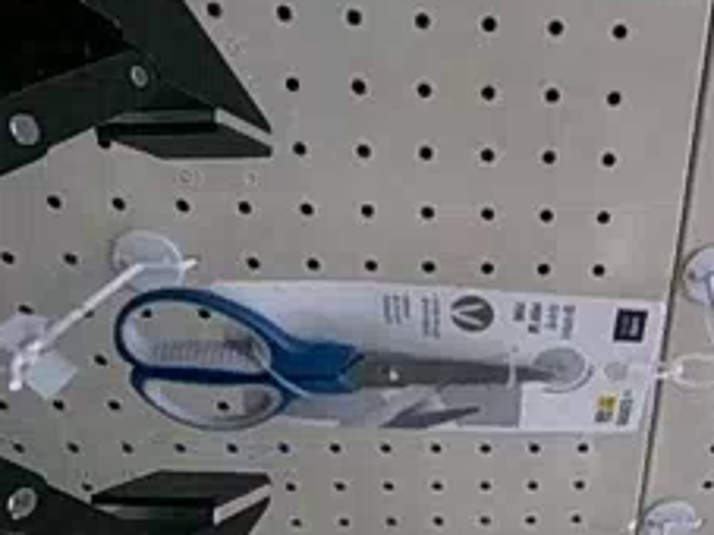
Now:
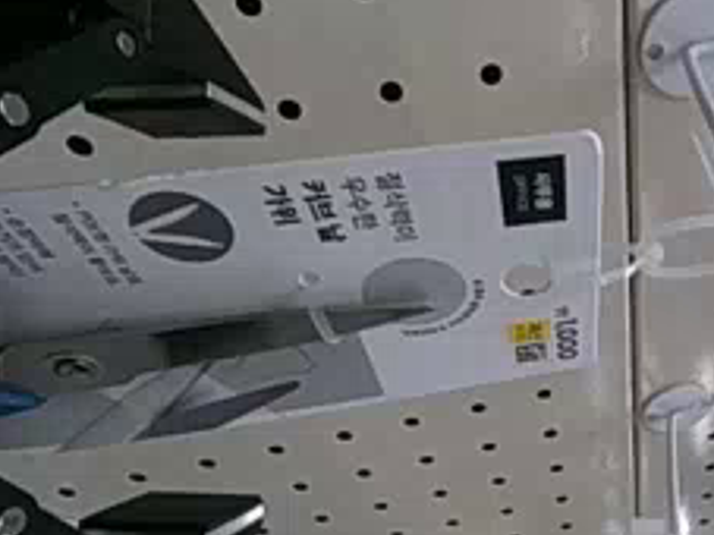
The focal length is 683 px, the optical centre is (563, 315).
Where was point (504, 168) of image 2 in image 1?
[620, 312]
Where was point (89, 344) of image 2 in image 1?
[394, 362]
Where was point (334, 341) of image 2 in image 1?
[509, 387]
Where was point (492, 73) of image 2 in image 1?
[599, 270]
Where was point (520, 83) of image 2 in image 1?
[614, 278]
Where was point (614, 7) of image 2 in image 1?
[672, 247]
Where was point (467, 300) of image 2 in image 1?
[582, 376]
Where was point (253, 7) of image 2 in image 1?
[489, 216]
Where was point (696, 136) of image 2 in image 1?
[708, 327]
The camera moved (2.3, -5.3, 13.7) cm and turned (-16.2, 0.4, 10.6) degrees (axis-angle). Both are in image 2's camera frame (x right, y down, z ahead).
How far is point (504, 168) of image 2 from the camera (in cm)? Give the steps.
Same point in image 1: (620, 312)
Lens distortion: small
Corrected for the turn = (620, 312) rotated by (16.2, -0.4, -10.6) degrees = (598, 104)
Disparity in x = 598 - 504 = 94 px
Pixels from centre = 598 - 563 = 35 px
Depth = (focal length × move right - pixels from centre × move ahead) / disparity = (683 × 2.3 - 35 × 13.7) / 94 = (1570.9 - 479.5) / 94 = 1091.4 / 94 = 11.6 cm
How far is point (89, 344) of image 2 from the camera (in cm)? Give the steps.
Same point in image 1: (394, 362)
Lens distortion: small
Corrected for the turn = (394, 362) rotated by (16.2, -0.4, -10.6) degrees = (380, 199)
Disparity in x = 380 - 89 = 291 px
Pixels from centre = 380 - 563 = -183 px
Depth = (focal length × move right - pixels from centre × move ahead) / disparity = (683 × 2.3 - (-183) × 13.7) / 291 = (1570.9 - (-2507.1)) / 291 = 4078 / 291 = 14.0 cm
